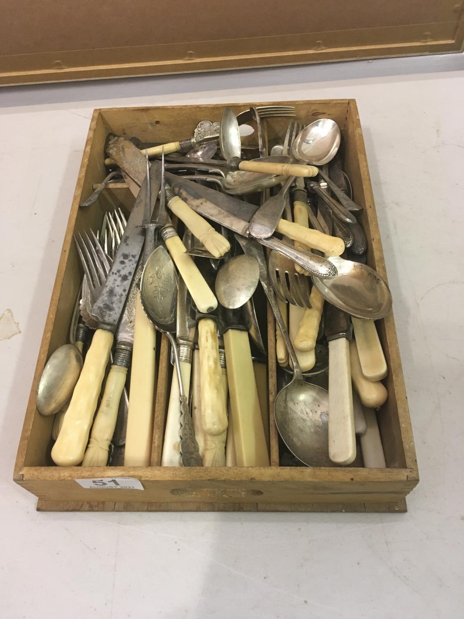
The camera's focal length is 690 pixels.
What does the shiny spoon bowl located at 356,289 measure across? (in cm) 4.4 centimetres
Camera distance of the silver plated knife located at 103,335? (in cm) 60.5 centimetres
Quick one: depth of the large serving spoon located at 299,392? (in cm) 57.7 centimetres
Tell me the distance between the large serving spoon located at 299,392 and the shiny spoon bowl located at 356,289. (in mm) 105 millimetres
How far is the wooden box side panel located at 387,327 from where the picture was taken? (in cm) 58.1 centimetres
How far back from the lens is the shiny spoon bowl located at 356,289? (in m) 0.606 metres
